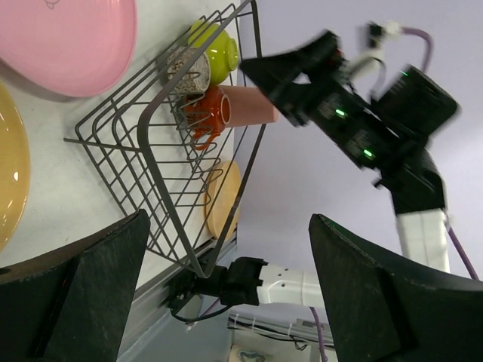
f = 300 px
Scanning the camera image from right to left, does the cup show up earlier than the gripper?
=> no
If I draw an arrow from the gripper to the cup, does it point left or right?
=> left
